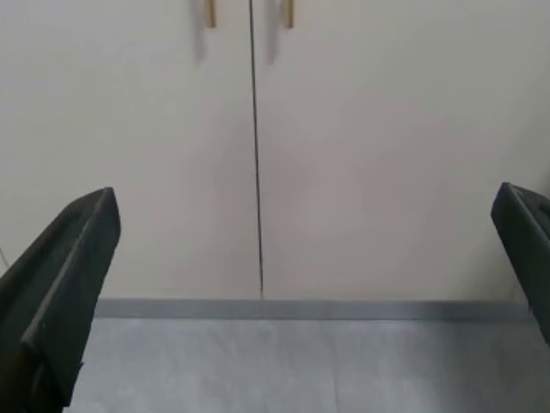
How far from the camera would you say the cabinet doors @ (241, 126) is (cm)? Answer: About 65 cm
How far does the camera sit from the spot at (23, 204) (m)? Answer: About 0.73 m
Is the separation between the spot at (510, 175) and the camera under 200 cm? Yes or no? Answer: Yes
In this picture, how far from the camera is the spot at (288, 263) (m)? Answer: About 0.82 m
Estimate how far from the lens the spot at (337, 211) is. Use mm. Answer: About 742 mm
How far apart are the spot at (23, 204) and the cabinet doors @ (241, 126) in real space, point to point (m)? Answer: About 0.35 m
